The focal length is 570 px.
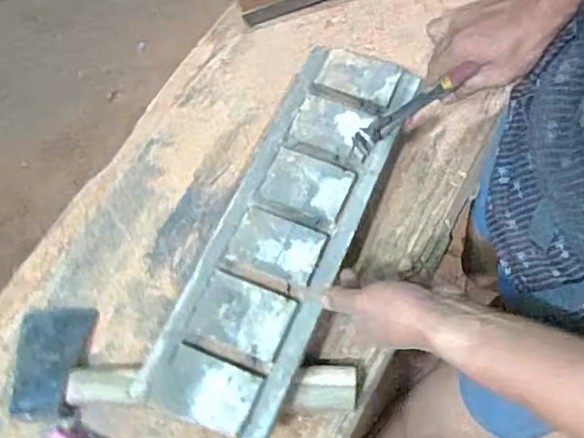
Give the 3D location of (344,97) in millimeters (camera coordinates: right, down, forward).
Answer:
(62, -140, 655)

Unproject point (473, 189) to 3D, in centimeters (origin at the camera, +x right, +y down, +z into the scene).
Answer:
(22.3, -3.6, 67.5)

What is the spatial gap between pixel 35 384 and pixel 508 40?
56.6cm

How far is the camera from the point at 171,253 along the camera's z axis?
26.59 inches

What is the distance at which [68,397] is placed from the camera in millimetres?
614

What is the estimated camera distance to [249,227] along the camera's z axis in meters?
0.606

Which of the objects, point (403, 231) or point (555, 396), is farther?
point (403, 231)

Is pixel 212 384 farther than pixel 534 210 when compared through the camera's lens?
Yes

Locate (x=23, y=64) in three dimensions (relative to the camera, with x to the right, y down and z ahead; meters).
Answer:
(-0.774, -0.457, 1.797)

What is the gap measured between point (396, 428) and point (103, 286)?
77.7 cm

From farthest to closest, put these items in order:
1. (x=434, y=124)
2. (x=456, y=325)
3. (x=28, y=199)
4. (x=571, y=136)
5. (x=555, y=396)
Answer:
(x=28, y=199)
(x=434, y=124)
(x=456, y=325)
(x=555, y=396)
(x=571, y=136)

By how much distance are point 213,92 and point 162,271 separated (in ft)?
0.754

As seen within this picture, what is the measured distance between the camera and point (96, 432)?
623mm

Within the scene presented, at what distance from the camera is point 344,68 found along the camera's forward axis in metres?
0.668

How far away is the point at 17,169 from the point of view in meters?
1.761

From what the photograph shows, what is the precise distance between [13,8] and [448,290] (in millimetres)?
1777

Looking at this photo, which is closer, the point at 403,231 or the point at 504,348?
the point at 504,348

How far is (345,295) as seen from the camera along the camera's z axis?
511 mm

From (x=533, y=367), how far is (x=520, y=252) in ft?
0.457

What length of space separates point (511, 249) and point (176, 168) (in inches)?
15.76

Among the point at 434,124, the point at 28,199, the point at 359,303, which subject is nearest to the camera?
the point at 359,303

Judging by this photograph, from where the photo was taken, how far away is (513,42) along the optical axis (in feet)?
1.623

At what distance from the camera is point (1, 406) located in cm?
63.8
